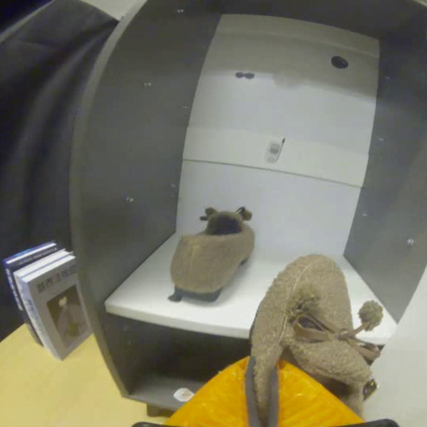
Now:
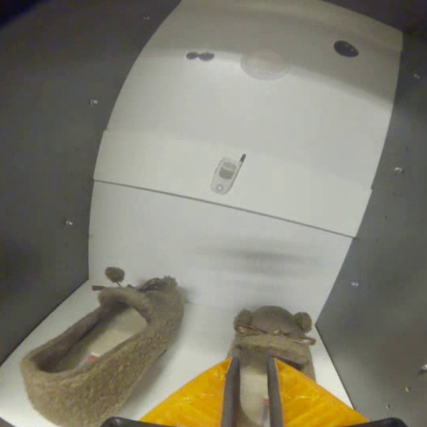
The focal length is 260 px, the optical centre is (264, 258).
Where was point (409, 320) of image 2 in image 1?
[395, 220]
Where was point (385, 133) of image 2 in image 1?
[373, 118]
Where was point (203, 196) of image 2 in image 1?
[260, 165]
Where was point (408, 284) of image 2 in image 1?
[392, 201]
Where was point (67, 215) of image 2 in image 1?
[170, 180]
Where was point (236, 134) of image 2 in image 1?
[277, 126]
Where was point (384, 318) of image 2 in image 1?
[383, 226]
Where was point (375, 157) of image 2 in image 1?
[368, 134]
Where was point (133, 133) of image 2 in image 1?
[207, 127]
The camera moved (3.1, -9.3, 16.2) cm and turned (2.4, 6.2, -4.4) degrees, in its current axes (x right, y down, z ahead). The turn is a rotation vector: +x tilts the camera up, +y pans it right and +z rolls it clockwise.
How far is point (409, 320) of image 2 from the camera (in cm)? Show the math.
In image 1: (395, 220)
Lens distortion: too large to triangulate
Estimated depth ≈ 18.8 cm
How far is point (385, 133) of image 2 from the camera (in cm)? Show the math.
In image 1: (373, 118)
Lens distortion: too large to triangulate
Estimated depth ≈ 28.2 cm
